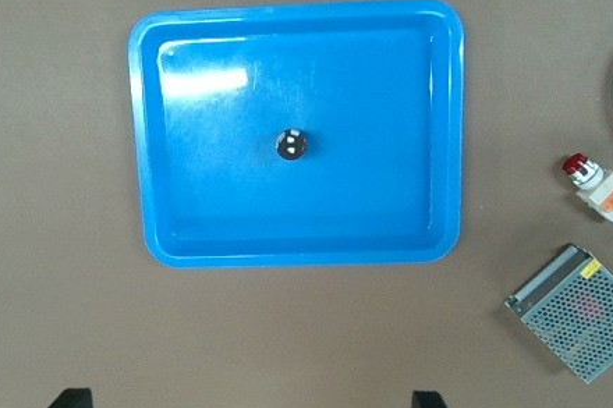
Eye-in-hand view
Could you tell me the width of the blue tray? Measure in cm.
33.3 centimeters
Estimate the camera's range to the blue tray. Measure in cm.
56.6 centimeters
